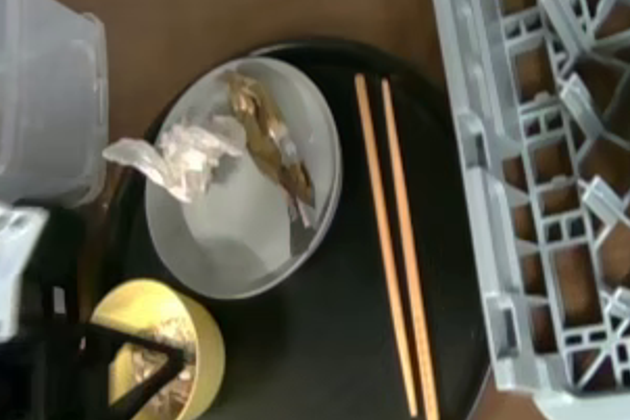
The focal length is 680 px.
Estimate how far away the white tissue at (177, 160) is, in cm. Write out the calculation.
Real span ≈ 6.2 cm
Endpoints: (168, 128), (190, 202)
Span in pixels = sqrt((190 - 168)^2 + (202 - 128)^2) = 77 px
Distance = focal length * real span / span in pixels = 680 * 6.2 / 77 = 54.8 cm
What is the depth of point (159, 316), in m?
0.53
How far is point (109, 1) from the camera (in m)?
0.67
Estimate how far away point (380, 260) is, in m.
0.47
